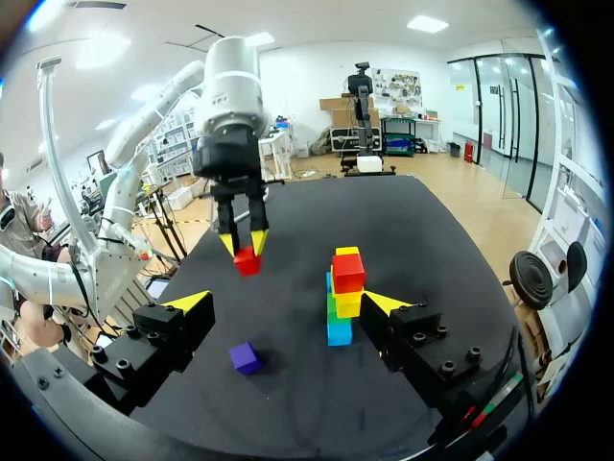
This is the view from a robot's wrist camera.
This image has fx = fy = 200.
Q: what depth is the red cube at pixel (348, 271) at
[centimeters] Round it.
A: The red cube at pixel (348, 271) has a depth from the camera of 19 cm.
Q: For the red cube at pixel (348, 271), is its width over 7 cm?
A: No
